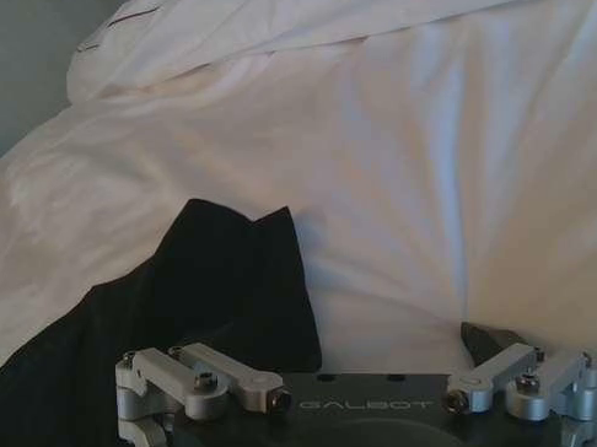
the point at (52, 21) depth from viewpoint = 300.0 cm
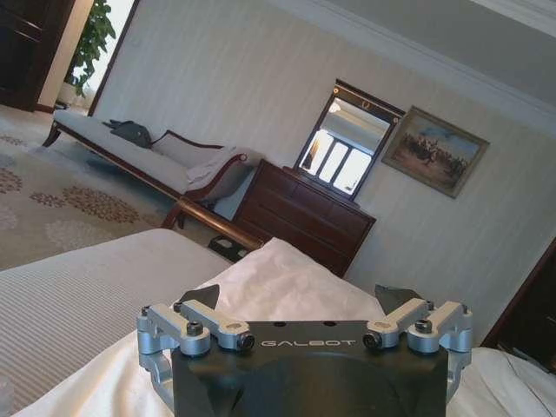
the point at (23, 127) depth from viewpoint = 330.6 cm
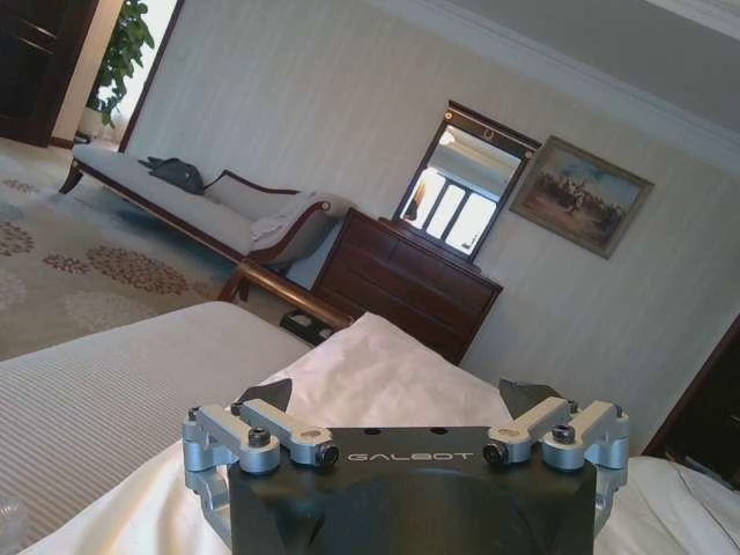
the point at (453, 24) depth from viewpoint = 326.1 cm
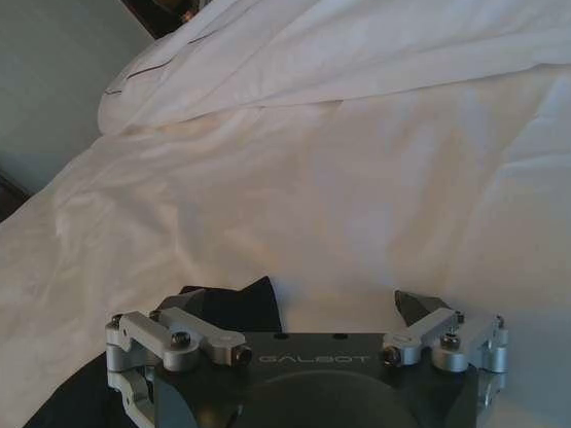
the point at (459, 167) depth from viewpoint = 24.6 cm
